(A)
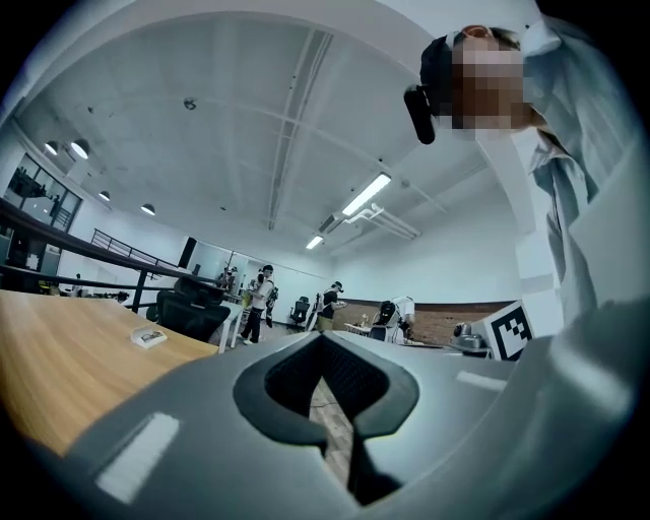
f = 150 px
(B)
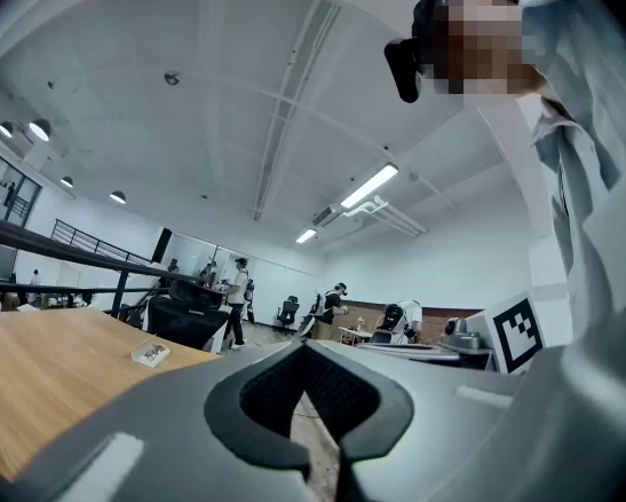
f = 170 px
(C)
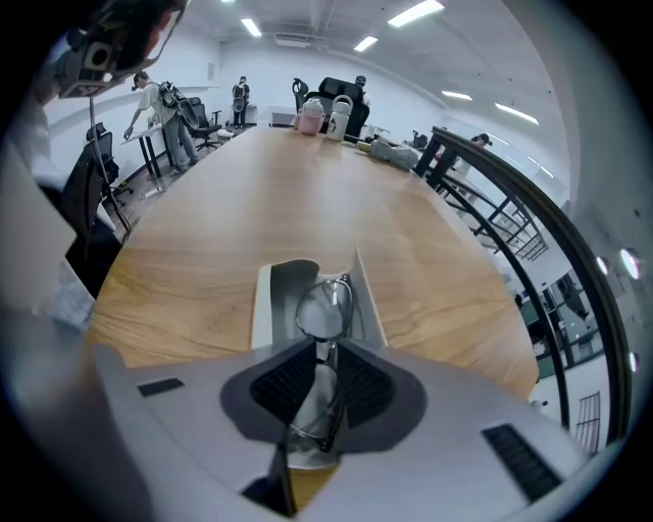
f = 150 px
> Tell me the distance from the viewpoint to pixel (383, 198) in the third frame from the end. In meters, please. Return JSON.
{"estimate_m": 2.88}
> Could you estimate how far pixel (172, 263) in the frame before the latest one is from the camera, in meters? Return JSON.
{"estimate_m": 4.58}
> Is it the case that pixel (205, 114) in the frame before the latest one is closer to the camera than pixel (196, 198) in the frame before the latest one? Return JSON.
{"estimate": true}
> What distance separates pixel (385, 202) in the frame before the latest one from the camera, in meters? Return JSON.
{"estimate_m": 2.56}
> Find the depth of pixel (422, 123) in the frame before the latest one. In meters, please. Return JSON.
{"estimate_m": 1.77}
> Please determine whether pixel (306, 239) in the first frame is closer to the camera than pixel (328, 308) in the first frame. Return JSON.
{"estimate": false}
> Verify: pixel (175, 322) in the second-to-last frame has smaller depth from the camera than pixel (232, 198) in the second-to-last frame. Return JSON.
{"estimate": true}
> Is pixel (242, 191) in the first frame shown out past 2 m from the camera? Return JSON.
{"estimate": true}
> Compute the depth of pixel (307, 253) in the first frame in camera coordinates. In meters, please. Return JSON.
{"estimate_m": 5.88}
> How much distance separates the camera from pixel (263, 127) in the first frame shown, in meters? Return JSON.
{"estimate_m": 2.19}
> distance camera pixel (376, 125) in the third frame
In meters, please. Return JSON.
{"estimate_m": 4.28}
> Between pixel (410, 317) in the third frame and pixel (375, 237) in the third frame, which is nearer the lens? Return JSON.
{"estimate": "pixel (410, 317) in the third frame"}
